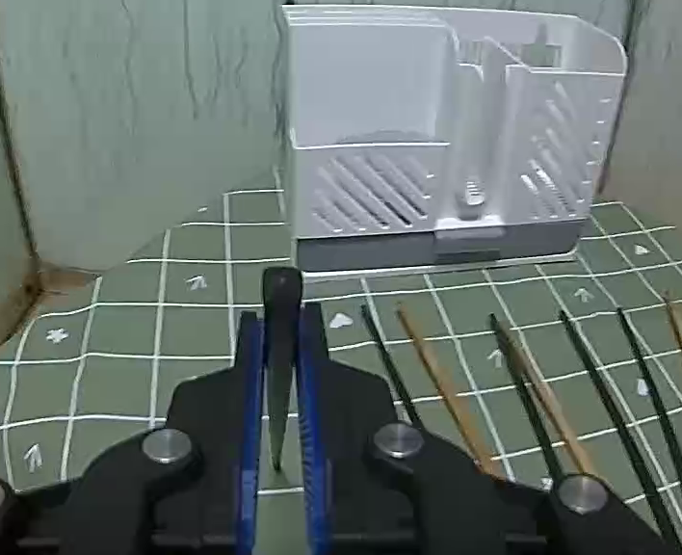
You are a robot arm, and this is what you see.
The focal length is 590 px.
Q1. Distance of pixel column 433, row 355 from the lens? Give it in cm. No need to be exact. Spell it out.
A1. thirty-eight centimetres

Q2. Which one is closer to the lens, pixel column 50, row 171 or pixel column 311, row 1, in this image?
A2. pixel column 311, row 1

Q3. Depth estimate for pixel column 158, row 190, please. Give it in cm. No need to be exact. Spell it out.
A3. eighty-seven centimetres

